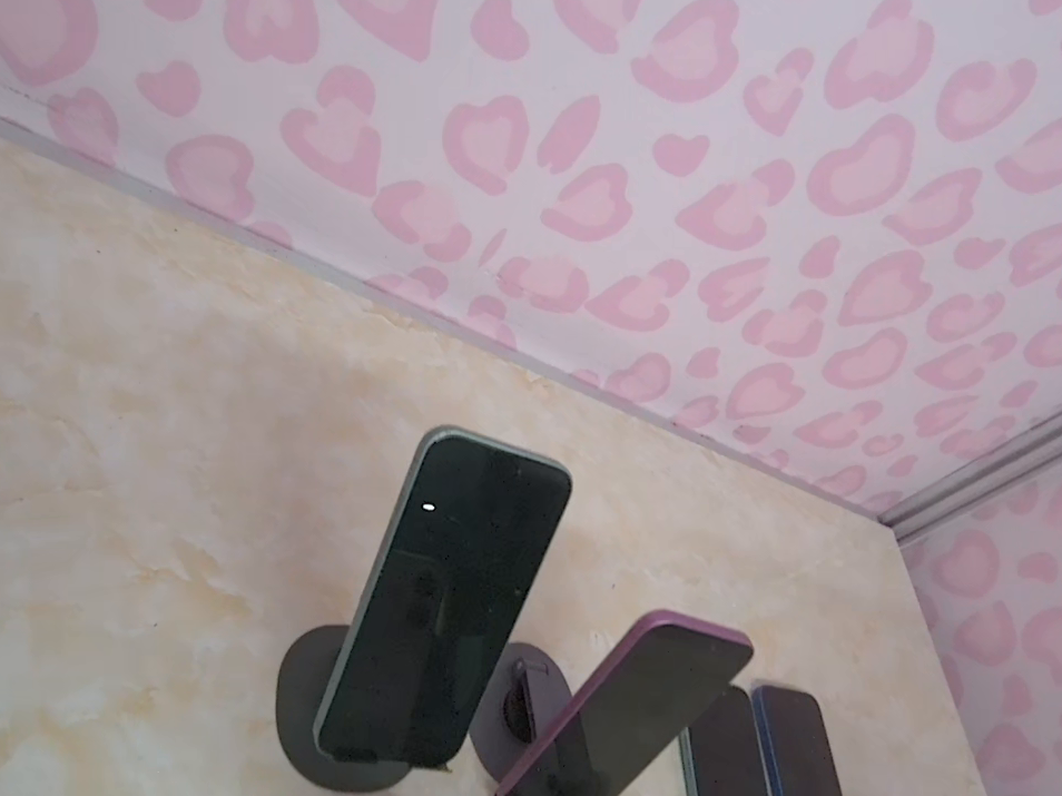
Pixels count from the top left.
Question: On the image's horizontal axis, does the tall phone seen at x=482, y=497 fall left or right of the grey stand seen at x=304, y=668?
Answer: Right

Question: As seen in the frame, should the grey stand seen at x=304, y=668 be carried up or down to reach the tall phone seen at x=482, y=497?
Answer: Up

